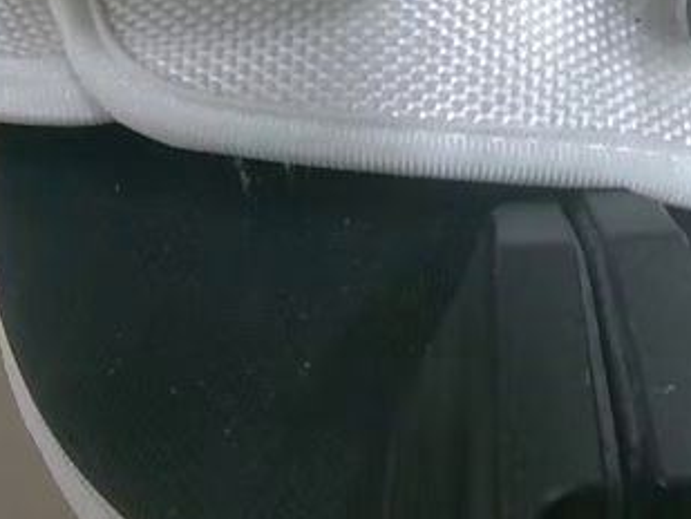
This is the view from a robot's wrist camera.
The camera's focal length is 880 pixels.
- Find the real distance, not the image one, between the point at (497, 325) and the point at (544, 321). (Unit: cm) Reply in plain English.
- The direct distance between the point at (497, 325) and the point at (544, 321) works out to 0.3 cm.
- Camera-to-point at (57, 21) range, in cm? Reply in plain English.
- Looking through the camera, the point at (57, 21) is about 11.6 cm away.
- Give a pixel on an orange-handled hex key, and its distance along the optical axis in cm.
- I can't see the orange-handled hex key here.
